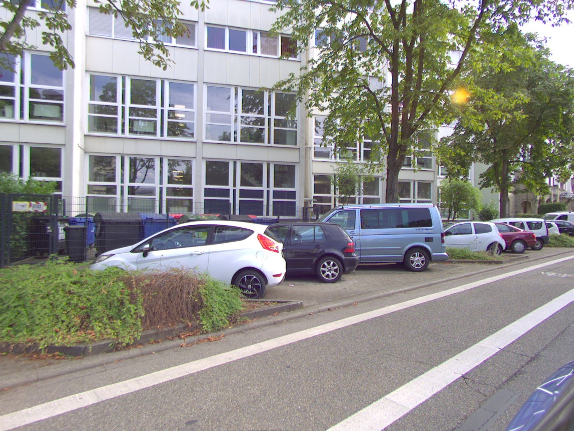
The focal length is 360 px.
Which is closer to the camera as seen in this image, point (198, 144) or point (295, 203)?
point (198, 144)

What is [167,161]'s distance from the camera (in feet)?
62.8

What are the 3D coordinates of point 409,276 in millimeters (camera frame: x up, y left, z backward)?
(-1498, -3136, -9407)

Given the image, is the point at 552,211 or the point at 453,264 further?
the point at 552,211

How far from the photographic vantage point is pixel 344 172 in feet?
66.2

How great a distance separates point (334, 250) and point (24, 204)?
8141 mm

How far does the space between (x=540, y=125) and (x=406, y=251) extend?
610 inches

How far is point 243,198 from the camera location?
1840cm

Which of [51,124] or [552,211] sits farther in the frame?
[552,211]

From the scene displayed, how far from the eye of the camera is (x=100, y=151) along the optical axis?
16249mm

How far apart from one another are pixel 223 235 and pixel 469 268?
25.1 feet

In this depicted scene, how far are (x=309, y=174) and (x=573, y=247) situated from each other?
14.7m

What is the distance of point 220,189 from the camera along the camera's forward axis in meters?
18.0

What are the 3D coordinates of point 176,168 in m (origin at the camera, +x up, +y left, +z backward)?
(2.52, 6.10, -19.28)

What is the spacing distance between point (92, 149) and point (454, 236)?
1658 centimetres

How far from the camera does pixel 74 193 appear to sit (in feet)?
48.2

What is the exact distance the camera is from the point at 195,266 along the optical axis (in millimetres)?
6407

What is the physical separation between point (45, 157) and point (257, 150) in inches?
454

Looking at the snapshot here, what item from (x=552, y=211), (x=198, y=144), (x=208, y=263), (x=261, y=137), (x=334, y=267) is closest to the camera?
(x=208, y=263)

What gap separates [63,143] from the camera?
566 inches

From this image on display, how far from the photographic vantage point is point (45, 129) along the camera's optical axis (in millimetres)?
14098

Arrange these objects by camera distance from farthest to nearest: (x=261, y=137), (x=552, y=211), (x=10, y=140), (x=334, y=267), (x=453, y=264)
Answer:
(x=552, y=211) > (x=261, y=137) > (x=10, y=140) > (x=453, y=264) > (x=334, y=267)

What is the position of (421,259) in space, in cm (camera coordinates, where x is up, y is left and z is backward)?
(-122, -388, -1065)
